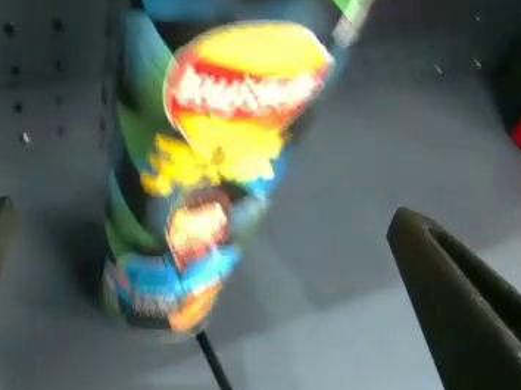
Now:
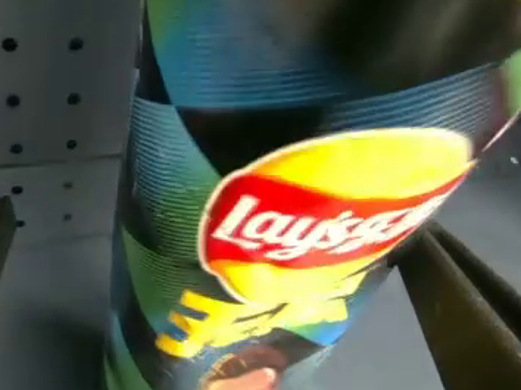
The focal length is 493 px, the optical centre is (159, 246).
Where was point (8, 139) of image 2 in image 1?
[7, 62]
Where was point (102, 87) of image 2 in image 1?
[79, 13]
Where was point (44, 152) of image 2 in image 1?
[37, 73]
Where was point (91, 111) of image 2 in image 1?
[73, 34]
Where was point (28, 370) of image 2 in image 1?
[41, 250]
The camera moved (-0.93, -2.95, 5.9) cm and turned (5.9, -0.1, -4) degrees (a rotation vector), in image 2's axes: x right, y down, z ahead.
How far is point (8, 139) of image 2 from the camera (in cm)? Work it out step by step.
In image 1: (7, 62)
Lens distortion: small
Corrected for the turn = (7, 62) rotated by (-5.9, 0.1, 4) degrees = (24, 108)
Disparity in y = 108 − 139 = -31 px
Pixels from centre = 108 − 246 = -138 px
Depth = (focal length × move down − pixels from centre × move ahead) ÷ disparity = (493 × (-2.95) − (-138) × 5.9) ÷ (-31) = (-1454.35 − (-814.2)) ÷ (-31) = -640.15 ÷ (-31) = 20.6 cm
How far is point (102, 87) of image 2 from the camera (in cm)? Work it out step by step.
In image 1: (79, 13)
Lens distortion: small
Corrected for the turn = (79, 13) rotated by (-5.9, 0.1, 4) degrees = (97, 68)
Disparity in y = 68 − 87 = -19 px
Pixels from centre = 68 − 246 = -178 px
Depth = (focal length × move down − pixels from centre × move ahead) ÷ disparity = (493 × (-2.95) − (-178) × 5.9) ÷ (-19) = (-1454.35 − (-1050.2)) ÷ (-19) = -404.15 ÷ (-19) = 21.3 cm
